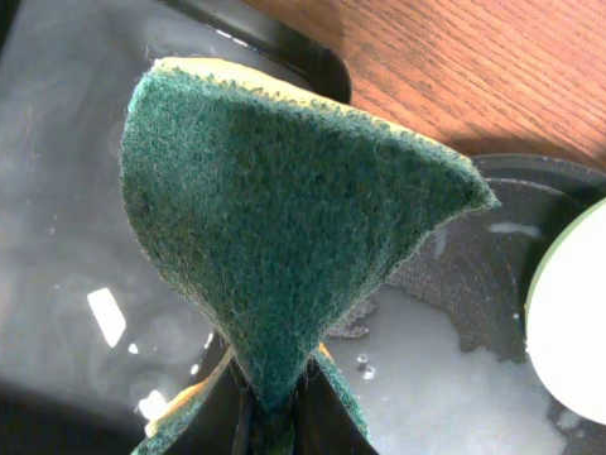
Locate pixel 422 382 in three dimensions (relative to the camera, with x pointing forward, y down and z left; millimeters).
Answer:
(293, 108, -83)

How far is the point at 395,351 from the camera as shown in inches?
11.21

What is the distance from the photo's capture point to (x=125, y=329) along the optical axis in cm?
24.5

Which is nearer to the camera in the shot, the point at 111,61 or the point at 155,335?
the point at 111,61

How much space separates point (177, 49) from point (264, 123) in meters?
0.186

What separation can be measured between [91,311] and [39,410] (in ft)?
0.235

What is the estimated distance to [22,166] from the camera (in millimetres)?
218

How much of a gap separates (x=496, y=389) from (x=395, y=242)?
0.282m

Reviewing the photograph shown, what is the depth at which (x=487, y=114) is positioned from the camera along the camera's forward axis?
27.3cm

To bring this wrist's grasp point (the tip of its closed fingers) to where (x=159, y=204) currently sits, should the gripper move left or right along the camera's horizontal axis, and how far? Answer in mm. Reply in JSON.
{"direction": "left", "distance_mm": 19}

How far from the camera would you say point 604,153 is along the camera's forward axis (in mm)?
296

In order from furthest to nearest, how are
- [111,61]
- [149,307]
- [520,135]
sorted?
[520,135], [149,307], [111,61]

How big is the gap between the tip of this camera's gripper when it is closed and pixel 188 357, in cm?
18.0

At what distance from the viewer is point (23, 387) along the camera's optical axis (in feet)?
0.779

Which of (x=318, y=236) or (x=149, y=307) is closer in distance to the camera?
(x=318, y=236)

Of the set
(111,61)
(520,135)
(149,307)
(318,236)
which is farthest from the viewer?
(520,135)

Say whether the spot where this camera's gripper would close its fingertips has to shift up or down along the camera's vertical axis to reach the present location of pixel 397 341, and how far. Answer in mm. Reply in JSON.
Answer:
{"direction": "down", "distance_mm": 44}

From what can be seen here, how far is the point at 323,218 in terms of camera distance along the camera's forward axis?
0.242ft

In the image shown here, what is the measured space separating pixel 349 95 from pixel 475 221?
5.15 inches

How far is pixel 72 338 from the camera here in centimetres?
23.9

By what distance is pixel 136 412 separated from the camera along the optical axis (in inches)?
10.03

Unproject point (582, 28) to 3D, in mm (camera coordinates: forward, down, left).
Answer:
(277, -128, -179)

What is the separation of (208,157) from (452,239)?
9.32 inches

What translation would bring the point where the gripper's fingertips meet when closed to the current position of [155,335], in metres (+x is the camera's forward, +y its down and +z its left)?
(0.155, 0.034, 0.084)

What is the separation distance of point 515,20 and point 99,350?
33.2 centimetres

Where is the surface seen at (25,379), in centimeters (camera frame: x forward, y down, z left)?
(23.7, 9.4, 17.0)

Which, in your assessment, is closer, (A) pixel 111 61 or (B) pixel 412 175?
(B) pixel 412 175
